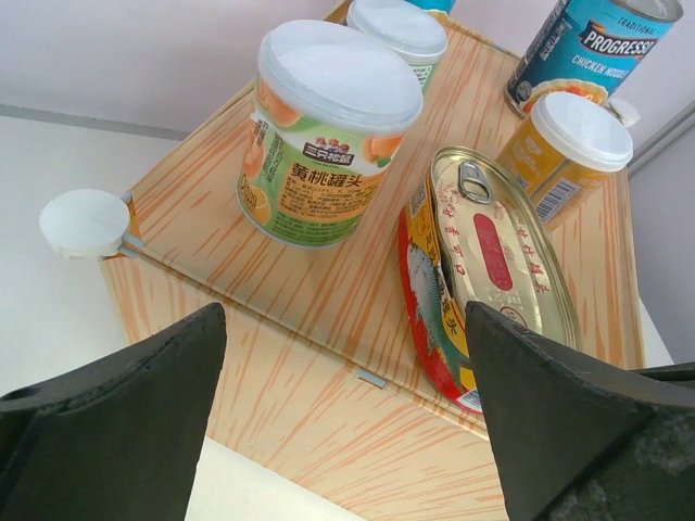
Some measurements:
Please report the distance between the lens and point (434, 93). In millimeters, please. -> Looks like 366 millimeters.
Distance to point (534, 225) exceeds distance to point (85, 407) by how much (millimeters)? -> By about 168 millimeters.
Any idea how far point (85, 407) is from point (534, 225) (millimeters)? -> About 229 millimeters.
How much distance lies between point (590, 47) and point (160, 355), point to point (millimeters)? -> It's about 374 millimeters.
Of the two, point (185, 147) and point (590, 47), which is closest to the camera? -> Point (185, 147) is nearer.
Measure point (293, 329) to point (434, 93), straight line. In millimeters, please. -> Around 265 millimeters, point to point.
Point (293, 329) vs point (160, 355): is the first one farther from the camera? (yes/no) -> yes
